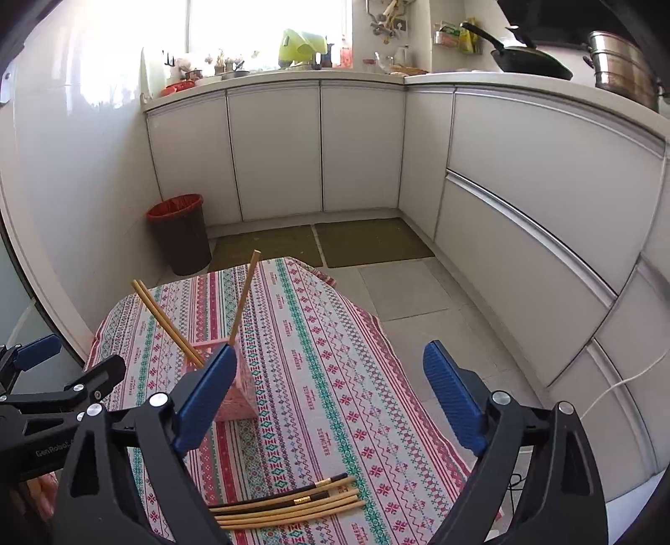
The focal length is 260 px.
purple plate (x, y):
Not found.
basket (x, y):
column 243, row 398
the point at column 536, row 167 depth (millimetres):
435
